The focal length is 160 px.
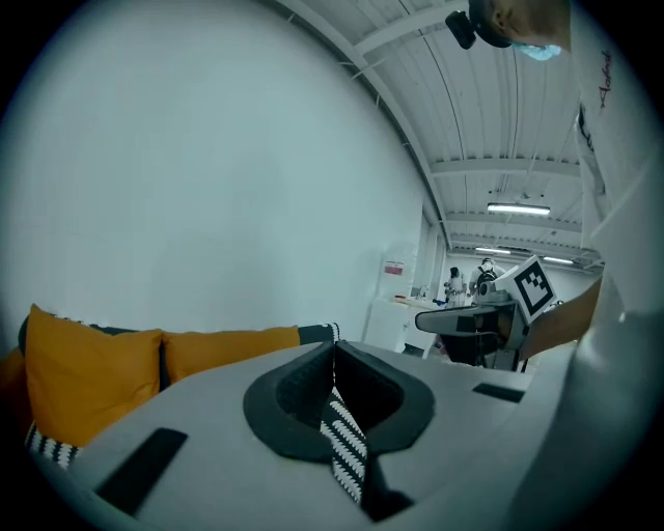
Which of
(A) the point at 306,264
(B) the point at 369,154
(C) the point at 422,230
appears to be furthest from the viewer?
(C) the point at 422,230

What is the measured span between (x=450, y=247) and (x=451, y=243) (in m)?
0.294

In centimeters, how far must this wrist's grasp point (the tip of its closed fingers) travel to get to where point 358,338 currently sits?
129.4

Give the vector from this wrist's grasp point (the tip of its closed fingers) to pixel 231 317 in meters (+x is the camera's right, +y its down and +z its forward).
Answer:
(-0.425, 0.185, 0.455)

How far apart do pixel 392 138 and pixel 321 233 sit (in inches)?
60.47

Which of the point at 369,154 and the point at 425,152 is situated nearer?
the point at 369,154

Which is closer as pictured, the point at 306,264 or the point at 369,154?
the point at 306,264

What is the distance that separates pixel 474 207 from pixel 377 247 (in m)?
2.926

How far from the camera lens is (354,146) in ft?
3.295

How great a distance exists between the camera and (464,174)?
163.5cm

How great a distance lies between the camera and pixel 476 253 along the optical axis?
3958 mm

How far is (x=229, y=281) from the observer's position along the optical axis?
55.7 cm

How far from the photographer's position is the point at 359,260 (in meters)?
1.142

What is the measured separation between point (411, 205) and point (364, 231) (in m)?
1.165

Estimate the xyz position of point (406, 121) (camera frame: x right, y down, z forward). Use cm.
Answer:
(77.4, -146.5, 124.3)

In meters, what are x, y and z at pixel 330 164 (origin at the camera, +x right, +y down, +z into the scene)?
(-0.014, -0.583, 0.866)

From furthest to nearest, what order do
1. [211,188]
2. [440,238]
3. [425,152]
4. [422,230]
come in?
1. [440,238]
2. [422,230]
3. [425,152]
4. [211,188]

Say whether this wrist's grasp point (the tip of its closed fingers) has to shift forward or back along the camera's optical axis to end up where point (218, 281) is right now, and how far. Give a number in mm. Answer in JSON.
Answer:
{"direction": "forward", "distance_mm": 416}

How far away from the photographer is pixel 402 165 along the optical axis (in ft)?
5.287

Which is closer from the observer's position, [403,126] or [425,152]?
[403,126]

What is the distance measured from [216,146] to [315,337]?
3.320 feet

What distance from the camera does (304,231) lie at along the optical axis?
31.13 inches

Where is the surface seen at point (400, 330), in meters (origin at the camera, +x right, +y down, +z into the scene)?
(0.510, 0.524, 1.064)

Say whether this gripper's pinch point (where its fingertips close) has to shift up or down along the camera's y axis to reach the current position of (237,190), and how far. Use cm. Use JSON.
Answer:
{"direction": "up", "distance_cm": 33.4}

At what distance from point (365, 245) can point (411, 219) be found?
3.650 feet

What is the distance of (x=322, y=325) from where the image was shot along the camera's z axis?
89.7cm

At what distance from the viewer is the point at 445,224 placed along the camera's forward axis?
3.274 metres
